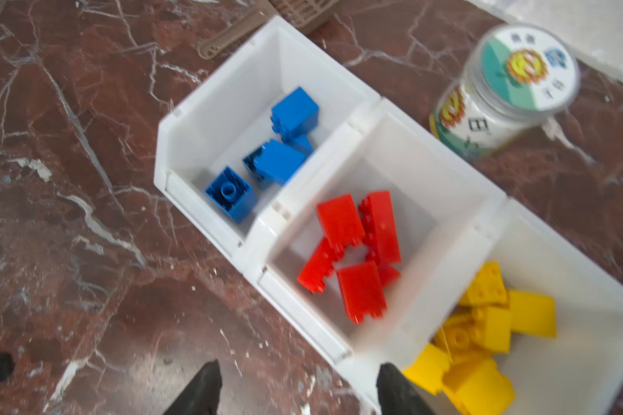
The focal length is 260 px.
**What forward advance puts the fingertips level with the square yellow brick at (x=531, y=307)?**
0.107m

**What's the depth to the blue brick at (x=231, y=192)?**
0.250m

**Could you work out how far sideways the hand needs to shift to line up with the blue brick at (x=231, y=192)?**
Left 0.058m

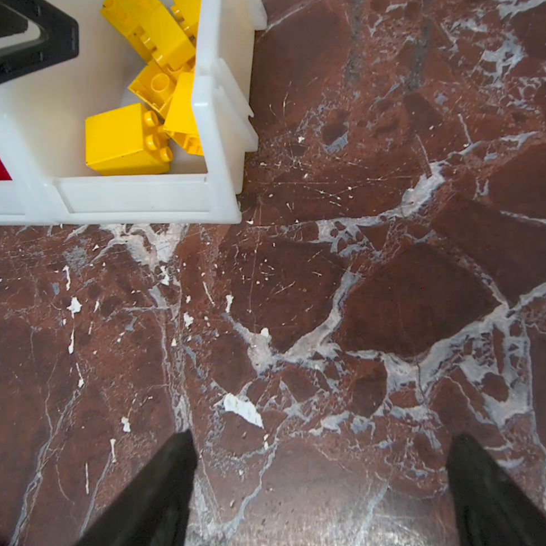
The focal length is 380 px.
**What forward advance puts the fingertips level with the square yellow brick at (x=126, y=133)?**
0.177m

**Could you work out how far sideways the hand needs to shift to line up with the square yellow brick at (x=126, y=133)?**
Left 0.115m

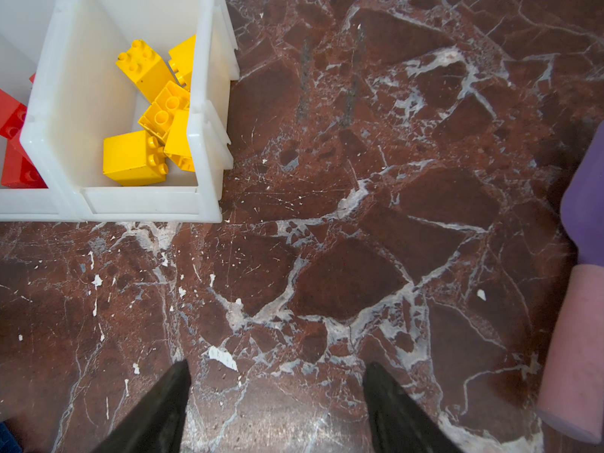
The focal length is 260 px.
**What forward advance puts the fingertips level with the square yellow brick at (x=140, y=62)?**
0.203m

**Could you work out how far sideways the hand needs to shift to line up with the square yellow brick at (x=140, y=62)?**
Left 0.114m

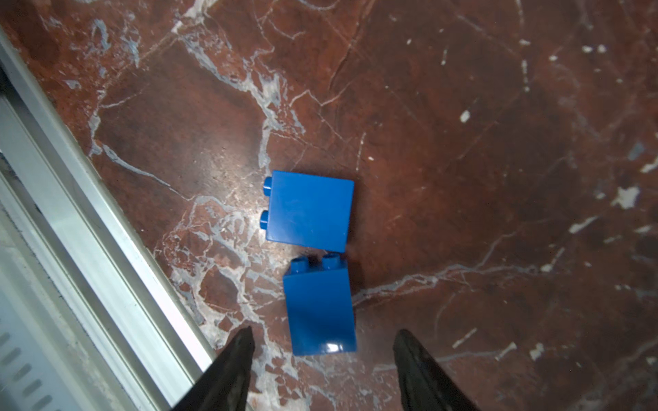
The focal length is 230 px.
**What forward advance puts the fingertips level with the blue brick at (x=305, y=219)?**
0.033m

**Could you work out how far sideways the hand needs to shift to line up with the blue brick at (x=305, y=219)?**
Left 0.006m

